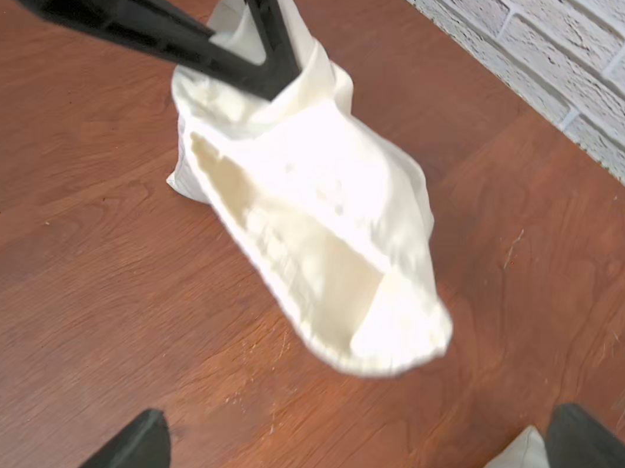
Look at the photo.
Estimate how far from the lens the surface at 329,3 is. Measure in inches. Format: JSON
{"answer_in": 21.3}
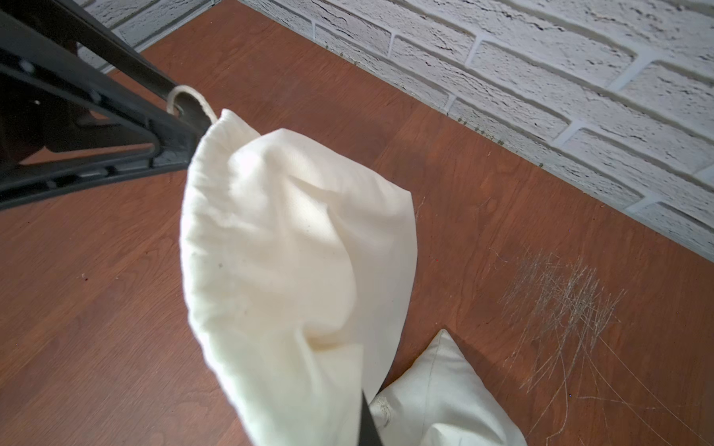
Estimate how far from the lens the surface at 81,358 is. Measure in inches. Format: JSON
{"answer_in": 11.3}
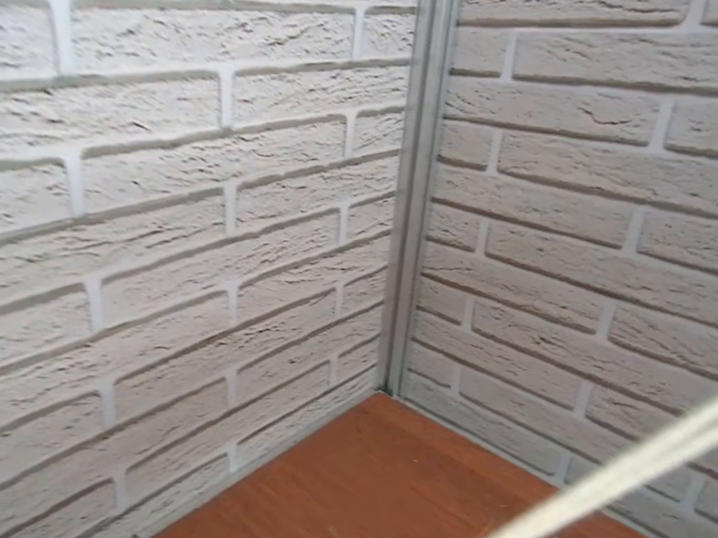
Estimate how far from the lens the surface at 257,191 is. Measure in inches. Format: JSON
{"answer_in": 21.4}
